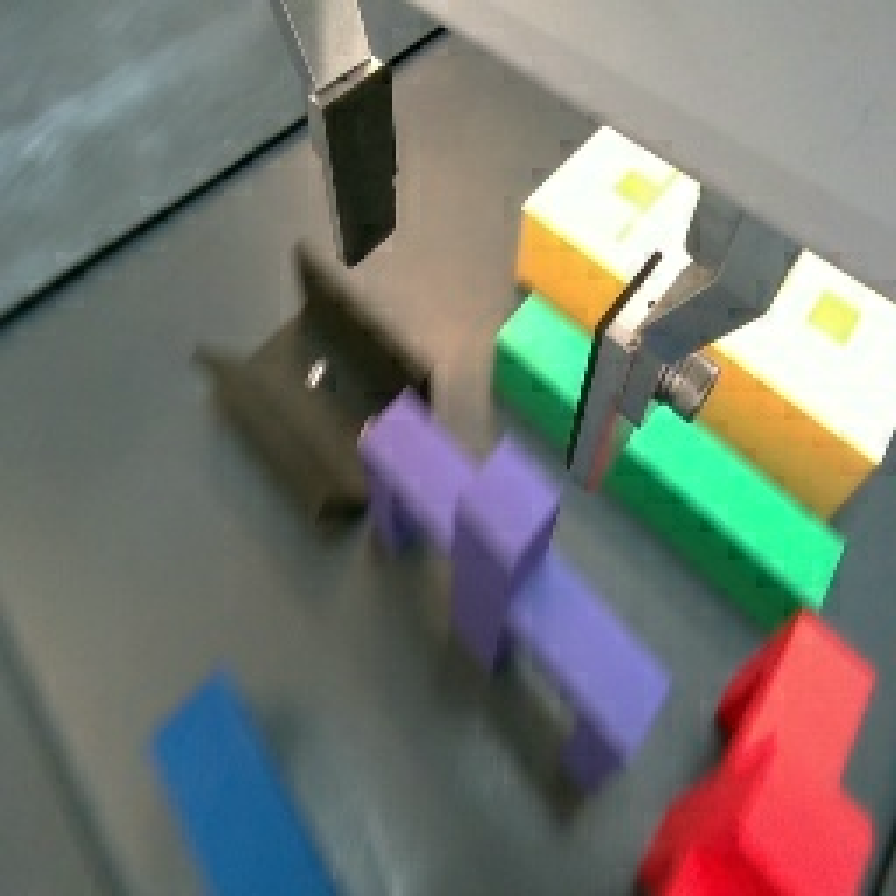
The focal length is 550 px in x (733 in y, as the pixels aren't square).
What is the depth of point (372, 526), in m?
0.319
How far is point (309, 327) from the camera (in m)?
0.376
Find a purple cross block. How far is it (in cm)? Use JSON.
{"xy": [509, 512], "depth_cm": 20.9}
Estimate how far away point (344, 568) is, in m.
0.307
